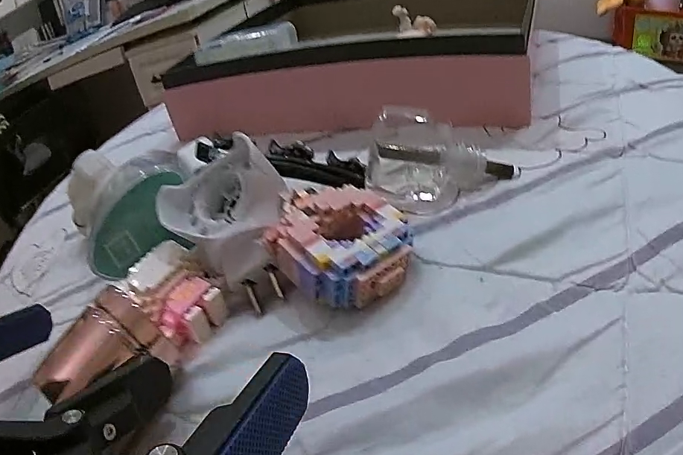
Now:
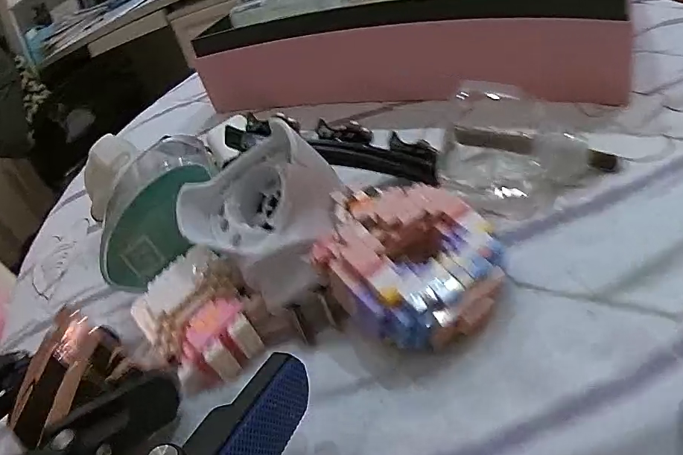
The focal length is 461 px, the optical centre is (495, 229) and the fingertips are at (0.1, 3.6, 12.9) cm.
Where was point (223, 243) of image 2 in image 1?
[194, 232]
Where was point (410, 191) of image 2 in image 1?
[340, 190]
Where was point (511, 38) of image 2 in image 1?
[428, 74]
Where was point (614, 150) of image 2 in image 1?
[510, 161]
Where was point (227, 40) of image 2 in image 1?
[191, 75]
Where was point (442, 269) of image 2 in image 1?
[363, 244]
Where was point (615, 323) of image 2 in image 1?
[500, 285]
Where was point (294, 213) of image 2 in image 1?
[251, 206]
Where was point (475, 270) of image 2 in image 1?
[389, 244]
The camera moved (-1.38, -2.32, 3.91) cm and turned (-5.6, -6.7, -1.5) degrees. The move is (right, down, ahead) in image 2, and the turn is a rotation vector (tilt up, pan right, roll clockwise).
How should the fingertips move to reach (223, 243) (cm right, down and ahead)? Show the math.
In image 1: (194, 232)
Lens distortion: significant, but it mostly cancels in the depth
Corrected for the turn = (194, 232) rotated by (5.6, 6.7, 1.5) degrees = (265, 181)
Disparity in y = 181 - 243 = -62 px
Pixels from centre = 181 - 229 = -48 px
Depth = (focal length × move down - pixels from centre × move ahead) / disparity = (461 × (-2.32) - (-48) × 3.91) / (-62) = (-1069.52 - (-187.68)) / (-62) = -881.84 / (-62) = 14.2 cm
Right of the camera ≈ -9.6 cm
Down from the camera ≈ 0.5 cm
From the fingertips = (right, down, depth) - fingertips = (-9.6, 0.5, 14.2) - (0.1, 3.6, 12.9) = (-9.7, -3.1, 1.3) cm
Would closing now pinch that exact spot? no
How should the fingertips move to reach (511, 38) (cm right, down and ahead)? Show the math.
In image 1: (428, 74)
Lens distortion: too large to triangulate
Depth ≈ 20.3 cm
Right of the camera ≈ 0.7 cm
Down from the camera ≈ -9.0 cm
From the fingertips = (right, down, depth) - fingertips = (0.7, -9.0, 20.3) - (0.1, 3.6, 12.9) = (0.6, -12.6, 7.4) cm
Would closing now pinch that exact spot? no
